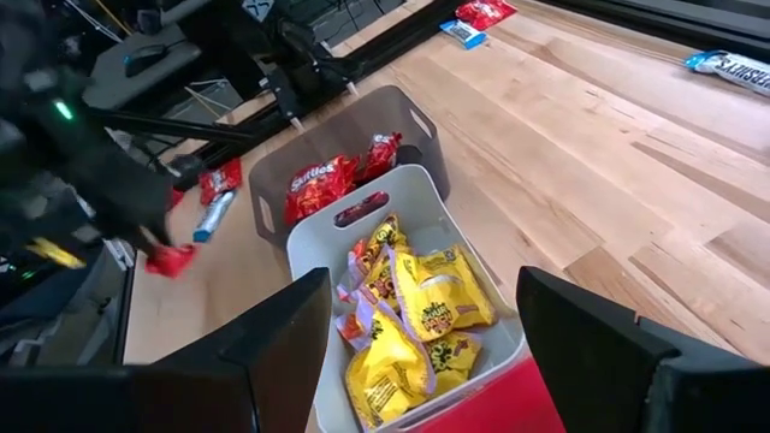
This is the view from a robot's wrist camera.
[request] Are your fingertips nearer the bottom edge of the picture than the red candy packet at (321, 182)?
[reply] yes
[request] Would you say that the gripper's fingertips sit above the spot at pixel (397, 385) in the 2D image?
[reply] yes
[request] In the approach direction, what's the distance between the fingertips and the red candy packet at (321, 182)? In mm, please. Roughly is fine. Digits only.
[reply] 307
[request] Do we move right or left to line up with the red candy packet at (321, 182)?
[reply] left
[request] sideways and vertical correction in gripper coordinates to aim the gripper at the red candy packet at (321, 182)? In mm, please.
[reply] 87 left, 57 down
